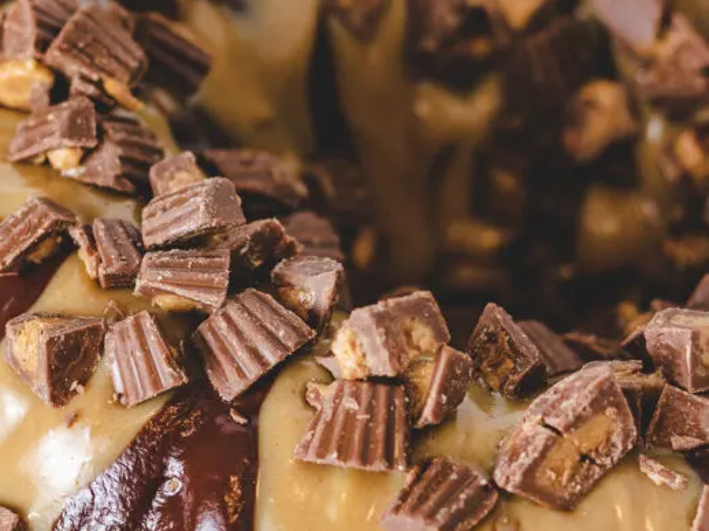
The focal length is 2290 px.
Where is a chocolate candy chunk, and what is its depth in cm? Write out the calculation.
Position in the image: (568, 439)
Opposite edges: (516, 494), (617, 383)
Apparent size = sqrt((617 - 516)^2 + (494 - 383)^2) = 150 px
Real size: about 1.9 cm
Depth = focal length * real size / apparent size = 2290 * 1.9 / 150 = 29.0 cm
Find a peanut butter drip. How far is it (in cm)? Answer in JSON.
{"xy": [18, 481], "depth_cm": 30.9}
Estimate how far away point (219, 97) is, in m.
0.383
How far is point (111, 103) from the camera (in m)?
0.352
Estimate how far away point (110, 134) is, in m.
0.340
